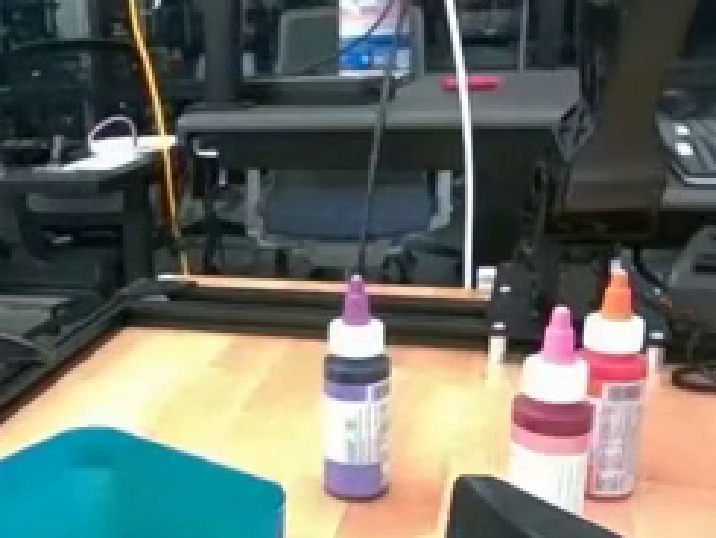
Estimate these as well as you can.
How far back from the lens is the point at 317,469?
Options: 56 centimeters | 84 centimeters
56 centimeters
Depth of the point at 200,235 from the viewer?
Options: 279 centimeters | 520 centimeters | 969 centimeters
279 centimeters
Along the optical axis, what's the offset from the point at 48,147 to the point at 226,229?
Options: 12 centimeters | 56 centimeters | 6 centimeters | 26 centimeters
56 centimeters
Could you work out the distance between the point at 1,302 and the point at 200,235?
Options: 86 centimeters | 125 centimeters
125 centimeters
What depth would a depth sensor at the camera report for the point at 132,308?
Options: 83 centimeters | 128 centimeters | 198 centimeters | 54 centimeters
83 centimeters
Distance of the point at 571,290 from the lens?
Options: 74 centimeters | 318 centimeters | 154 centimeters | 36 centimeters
74 centimeters
